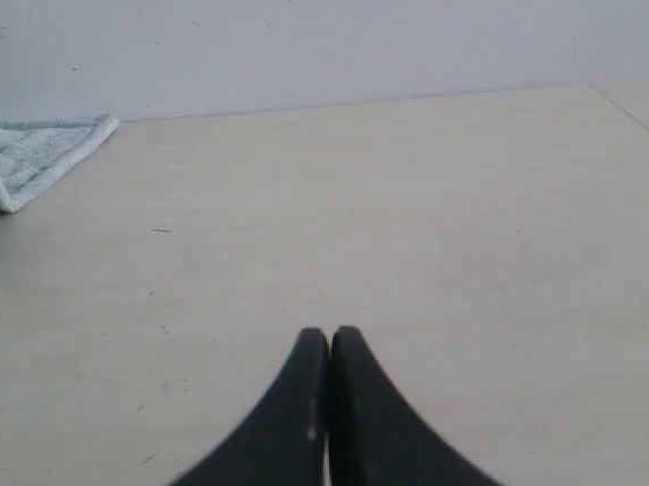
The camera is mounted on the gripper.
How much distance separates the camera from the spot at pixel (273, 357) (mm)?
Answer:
352 mm
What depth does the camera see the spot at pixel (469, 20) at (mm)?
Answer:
610 mm
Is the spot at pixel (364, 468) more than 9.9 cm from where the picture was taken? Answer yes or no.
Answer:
no
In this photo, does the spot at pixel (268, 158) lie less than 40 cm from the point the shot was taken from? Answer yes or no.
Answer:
no
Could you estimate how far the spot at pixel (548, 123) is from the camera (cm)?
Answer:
59.6 cm
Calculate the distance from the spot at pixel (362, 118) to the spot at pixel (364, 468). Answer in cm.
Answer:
58.8 cm
